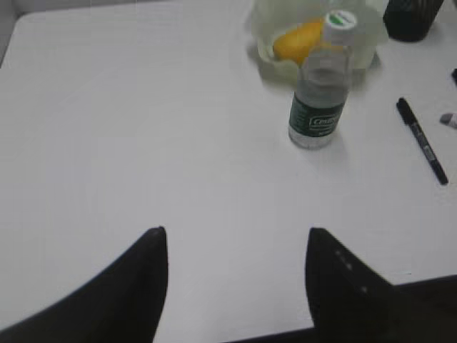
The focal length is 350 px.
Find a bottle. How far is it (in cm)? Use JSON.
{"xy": [324, 74], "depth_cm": 37.1}
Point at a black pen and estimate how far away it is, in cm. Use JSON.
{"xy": [410, 119], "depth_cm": 48.4}
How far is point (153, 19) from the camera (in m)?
0.63
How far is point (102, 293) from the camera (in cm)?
7.8
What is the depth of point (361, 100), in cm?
51.6
